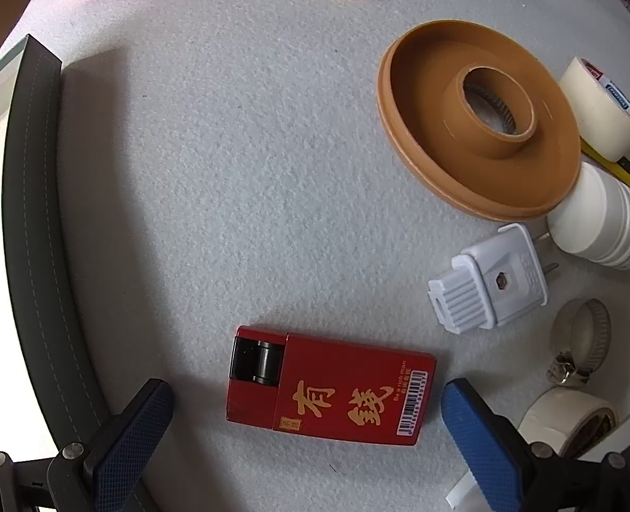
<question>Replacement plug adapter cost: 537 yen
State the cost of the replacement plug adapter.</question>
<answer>The replacement plug adapter costs 537 yen.</answer>
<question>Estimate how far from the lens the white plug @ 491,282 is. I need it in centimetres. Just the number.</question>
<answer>9.5</answer>
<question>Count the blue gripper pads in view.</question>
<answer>There are two blue gripper pads.</answer>
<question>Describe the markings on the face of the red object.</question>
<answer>It has large gold Chinese characters and a white barcode label.</answer>
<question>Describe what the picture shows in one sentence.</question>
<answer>A gripper with two blue-padded fingers is over a grey surface holding a small red box, a white plug, a brown round disc, rolls of tape and a metal hose clamp.</answer>
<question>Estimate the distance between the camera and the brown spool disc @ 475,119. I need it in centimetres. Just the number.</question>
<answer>8.9</answer>
